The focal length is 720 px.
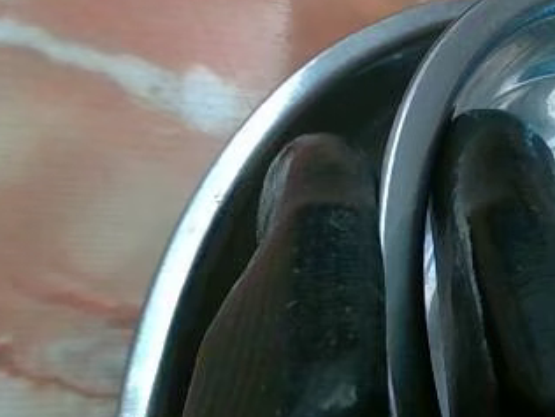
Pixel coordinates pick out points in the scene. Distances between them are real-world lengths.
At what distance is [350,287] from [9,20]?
121mm

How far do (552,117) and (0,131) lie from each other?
0.11 m

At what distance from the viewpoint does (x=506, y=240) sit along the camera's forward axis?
0.07m

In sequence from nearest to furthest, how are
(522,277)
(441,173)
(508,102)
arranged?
(522,277)
(441,173)
(508,102)

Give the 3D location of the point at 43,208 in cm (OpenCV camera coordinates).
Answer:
(-4.4, 0.0, 14.0)

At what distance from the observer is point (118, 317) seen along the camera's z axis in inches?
5.28

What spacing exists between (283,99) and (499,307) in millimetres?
79

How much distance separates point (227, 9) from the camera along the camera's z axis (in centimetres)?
17.1

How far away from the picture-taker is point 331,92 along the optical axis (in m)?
0.14

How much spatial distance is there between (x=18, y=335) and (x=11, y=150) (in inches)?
1.44

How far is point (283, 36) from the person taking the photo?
0.17m

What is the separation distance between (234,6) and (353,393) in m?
0.13

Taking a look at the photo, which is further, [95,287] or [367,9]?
[367,9]

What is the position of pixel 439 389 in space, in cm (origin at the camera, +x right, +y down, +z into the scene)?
(1.8, 1.9, 7.8)

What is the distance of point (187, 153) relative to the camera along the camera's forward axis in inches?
5.98

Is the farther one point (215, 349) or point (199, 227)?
point (199, 227)

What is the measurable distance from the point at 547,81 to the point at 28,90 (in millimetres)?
107

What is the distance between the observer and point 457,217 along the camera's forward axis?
7.8 centimetres

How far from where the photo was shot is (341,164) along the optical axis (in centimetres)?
8.5

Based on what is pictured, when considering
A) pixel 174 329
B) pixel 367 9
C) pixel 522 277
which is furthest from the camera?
pixel 367 9

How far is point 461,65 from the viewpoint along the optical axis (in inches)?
4.11

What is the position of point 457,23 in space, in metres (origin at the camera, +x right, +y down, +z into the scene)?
(0.029, -0.030, 0.109)

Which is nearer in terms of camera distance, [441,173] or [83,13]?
[441,173]
